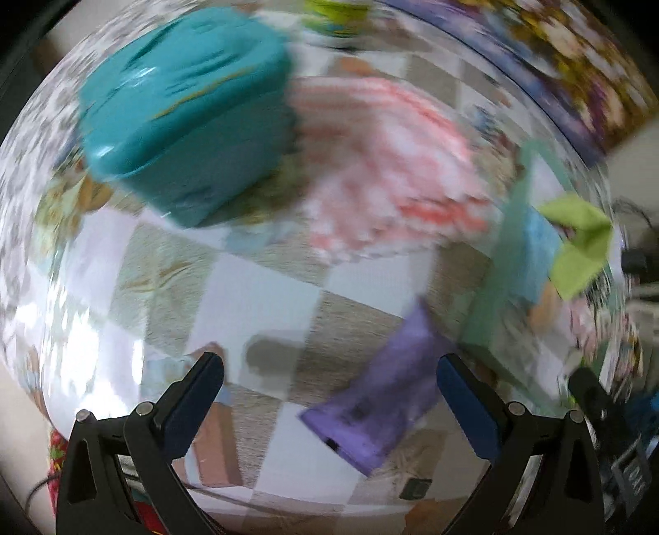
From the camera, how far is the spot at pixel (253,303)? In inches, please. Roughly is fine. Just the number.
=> 5
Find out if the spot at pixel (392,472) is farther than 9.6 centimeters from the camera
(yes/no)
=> Yes
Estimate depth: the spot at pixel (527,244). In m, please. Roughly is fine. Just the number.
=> 0.15
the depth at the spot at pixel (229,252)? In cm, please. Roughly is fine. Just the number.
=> 13
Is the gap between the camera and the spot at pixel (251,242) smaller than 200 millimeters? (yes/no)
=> Yes
